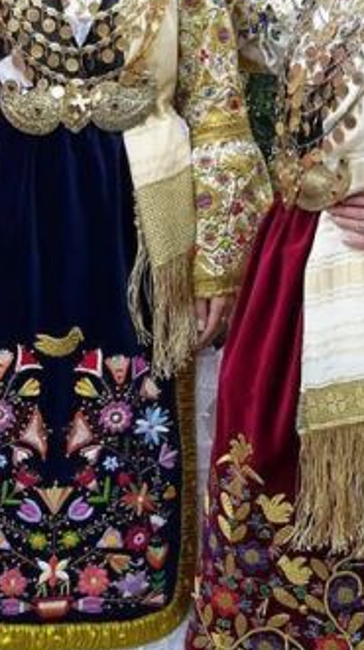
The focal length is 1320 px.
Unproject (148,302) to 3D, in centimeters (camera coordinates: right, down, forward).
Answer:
(-6, -4, 253)

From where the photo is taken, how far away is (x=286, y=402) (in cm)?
236

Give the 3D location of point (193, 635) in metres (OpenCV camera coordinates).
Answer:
(0.02, 0.59, 2.60)

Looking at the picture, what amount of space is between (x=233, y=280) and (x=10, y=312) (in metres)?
0.43

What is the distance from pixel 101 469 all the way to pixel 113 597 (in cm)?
27

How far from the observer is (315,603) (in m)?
2.43

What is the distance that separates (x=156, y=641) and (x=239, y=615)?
0.27m

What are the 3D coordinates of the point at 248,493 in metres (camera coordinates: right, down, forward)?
(0.12, 0.30, 2.44)

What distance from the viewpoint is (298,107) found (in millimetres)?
2364

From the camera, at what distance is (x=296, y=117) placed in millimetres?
2371

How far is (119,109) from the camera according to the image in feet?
8.07

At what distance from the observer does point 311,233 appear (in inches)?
93.1

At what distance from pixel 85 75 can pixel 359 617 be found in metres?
1.11

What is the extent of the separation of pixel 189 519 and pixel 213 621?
234 mm

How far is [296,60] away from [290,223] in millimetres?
301

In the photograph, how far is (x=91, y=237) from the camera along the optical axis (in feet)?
8.25

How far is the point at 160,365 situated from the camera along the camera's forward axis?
8.34 feet

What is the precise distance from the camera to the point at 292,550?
2.42m
